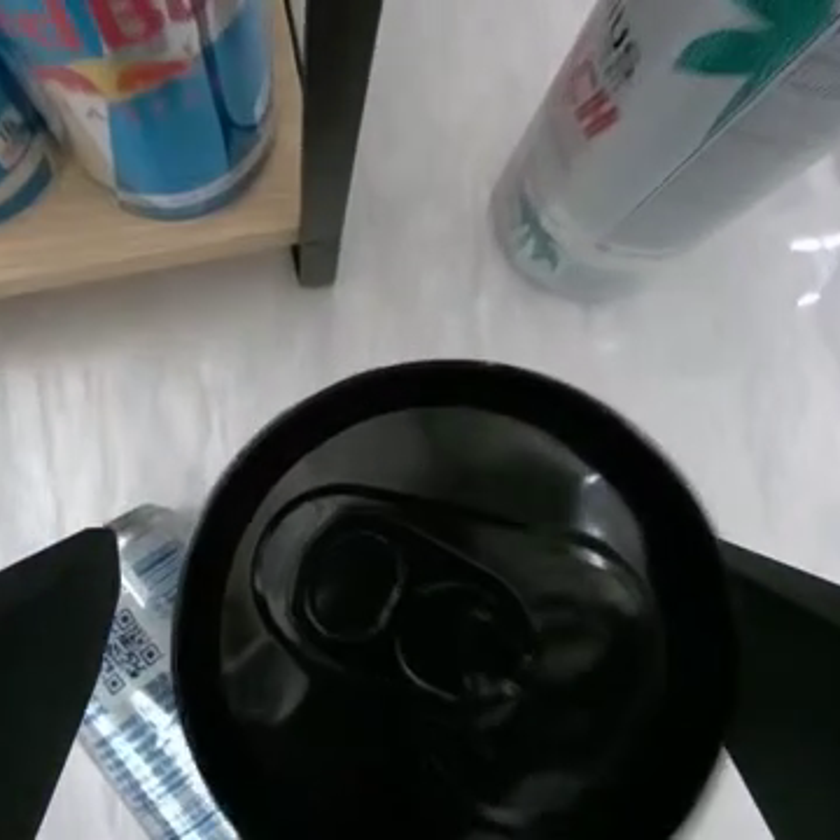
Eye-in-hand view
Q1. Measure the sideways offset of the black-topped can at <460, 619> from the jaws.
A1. 4 mm right

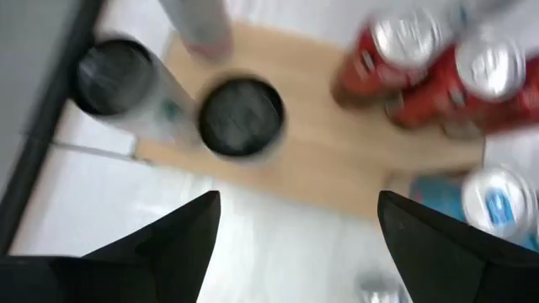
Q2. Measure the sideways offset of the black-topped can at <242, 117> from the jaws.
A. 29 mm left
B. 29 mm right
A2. A

